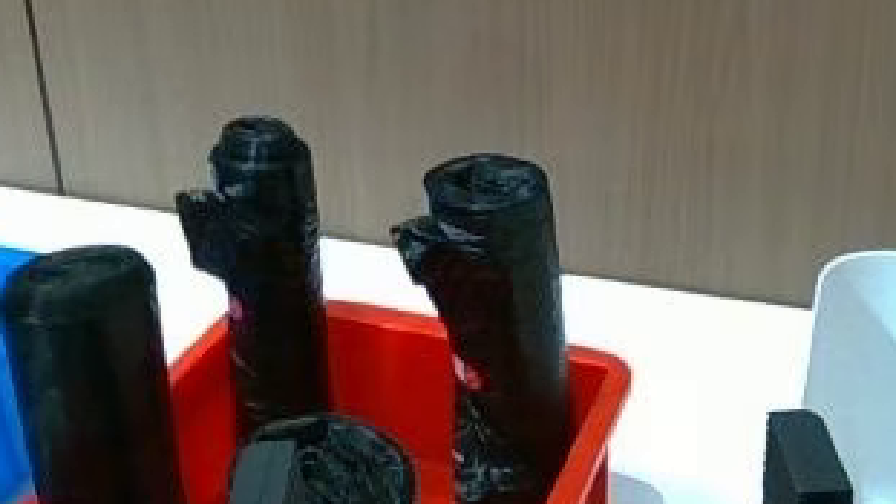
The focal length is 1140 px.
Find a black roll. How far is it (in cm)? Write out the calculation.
Position in the image: (82, 312)
Endpoints: (34, 491), (176, 466)
Span in pixels = √((176 - 34)² + (491 - 466)²) = 144 px
Actual span ≈ 4.2 cm
Distance from the camera = focal length × actual span / span in pixels = 1140 × 4.2 / 144 = 33.2 cm
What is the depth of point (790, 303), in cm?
63.2
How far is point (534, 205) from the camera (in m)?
0.385
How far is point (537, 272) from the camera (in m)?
0.392
